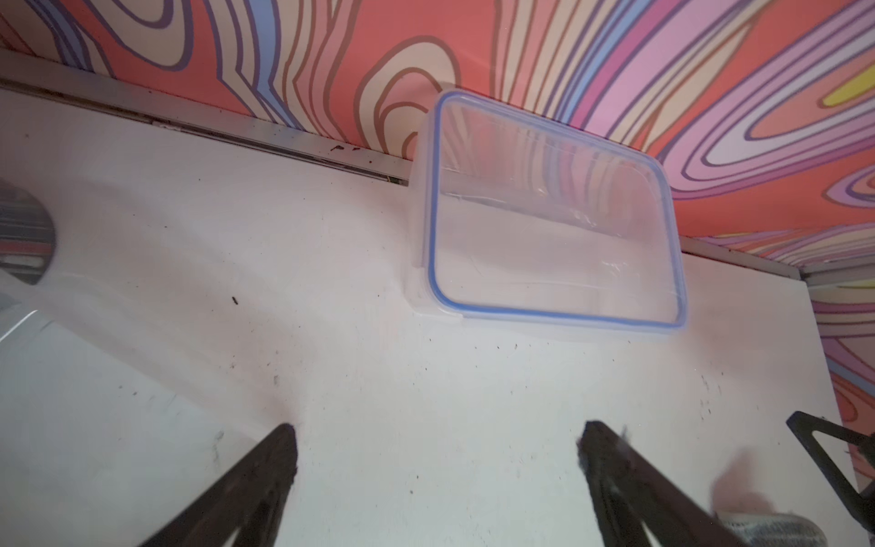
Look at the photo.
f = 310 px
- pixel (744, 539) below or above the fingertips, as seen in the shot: Below.
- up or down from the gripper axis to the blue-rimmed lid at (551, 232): Down.
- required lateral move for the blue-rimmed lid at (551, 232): Right.
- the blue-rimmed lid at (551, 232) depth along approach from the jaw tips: 25.8 centimetres.
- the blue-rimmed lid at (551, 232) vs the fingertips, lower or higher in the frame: Higher.
